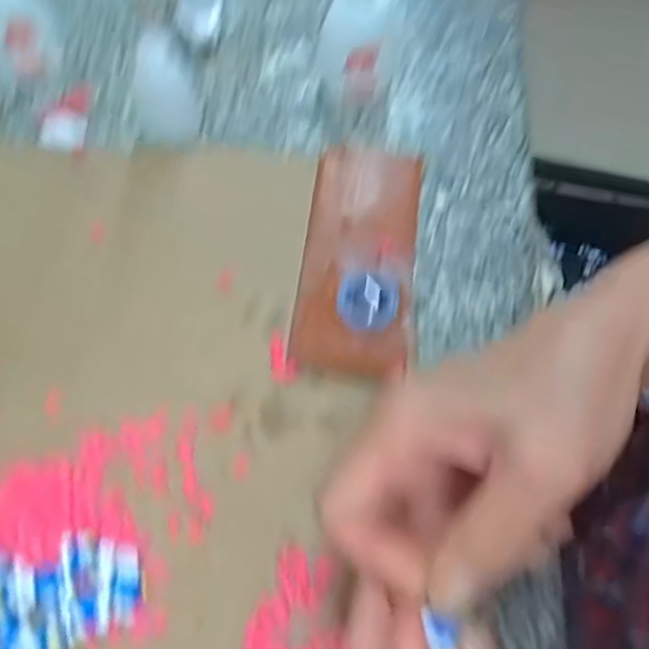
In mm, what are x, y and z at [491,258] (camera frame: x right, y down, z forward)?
(91, -36, 365)

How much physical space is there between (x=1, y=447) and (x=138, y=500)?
0.069 metres

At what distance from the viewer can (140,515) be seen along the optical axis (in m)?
0.291

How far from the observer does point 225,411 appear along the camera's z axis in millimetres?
310

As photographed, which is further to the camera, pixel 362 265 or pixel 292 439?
pixel 362 265

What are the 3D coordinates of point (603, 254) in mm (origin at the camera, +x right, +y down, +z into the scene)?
(427, -108, 1019)

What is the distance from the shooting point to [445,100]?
412mm

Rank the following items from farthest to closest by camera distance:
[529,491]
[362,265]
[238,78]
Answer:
[238,78], [362,265], [529,491]

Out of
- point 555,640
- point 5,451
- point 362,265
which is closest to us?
point 555,640

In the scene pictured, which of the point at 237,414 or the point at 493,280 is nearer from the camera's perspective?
the point at 237,414

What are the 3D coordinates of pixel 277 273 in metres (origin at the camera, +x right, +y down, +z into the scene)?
(-0.025, -0.027, 0.349)

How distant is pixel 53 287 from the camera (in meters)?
0.366

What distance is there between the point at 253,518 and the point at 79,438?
89mm

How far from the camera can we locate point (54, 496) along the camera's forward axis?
0.965 feet

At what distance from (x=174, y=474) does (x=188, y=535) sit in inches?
1.11

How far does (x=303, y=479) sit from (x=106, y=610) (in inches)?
3.80

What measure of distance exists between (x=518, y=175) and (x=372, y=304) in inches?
5.09

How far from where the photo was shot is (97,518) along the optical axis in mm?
289

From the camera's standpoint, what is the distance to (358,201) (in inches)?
14.62

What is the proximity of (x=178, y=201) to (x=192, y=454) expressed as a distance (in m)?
0.146

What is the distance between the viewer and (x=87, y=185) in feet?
1.201

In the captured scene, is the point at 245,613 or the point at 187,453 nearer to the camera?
the point at 245,613

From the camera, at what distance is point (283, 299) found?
34.1 centimetres
